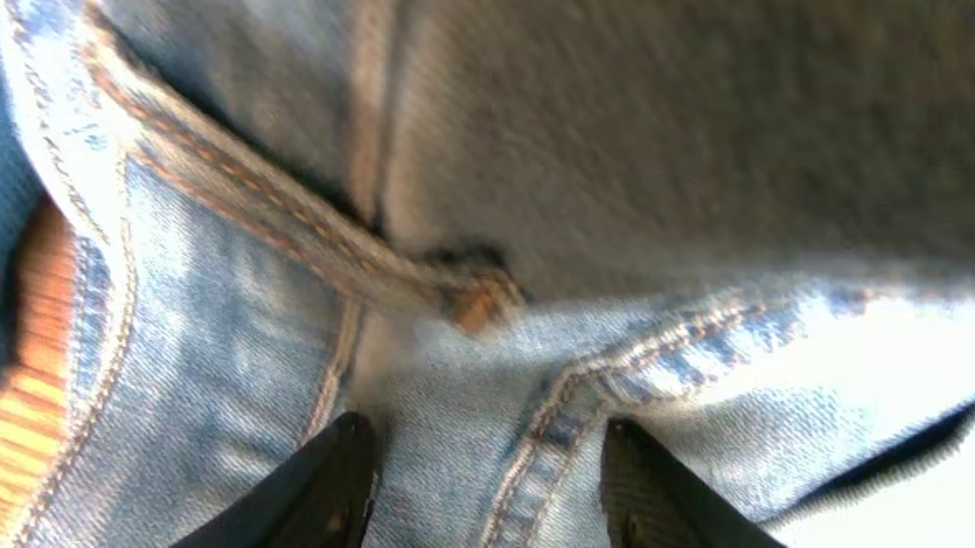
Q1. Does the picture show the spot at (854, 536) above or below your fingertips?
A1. Below

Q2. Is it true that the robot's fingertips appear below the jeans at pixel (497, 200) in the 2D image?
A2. Yes

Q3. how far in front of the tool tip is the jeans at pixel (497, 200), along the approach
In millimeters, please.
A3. 15 millimeters

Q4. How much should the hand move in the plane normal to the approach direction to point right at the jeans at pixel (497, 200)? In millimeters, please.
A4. 1 millimeter right, 40 millimeters up

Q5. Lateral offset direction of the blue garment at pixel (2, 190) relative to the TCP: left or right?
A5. Left

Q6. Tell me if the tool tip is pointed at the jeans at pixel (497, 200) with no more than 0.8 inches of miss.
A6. No

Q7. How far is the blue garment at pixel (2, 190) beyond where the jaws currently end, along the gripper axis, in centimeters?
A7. 2.3 centimeters

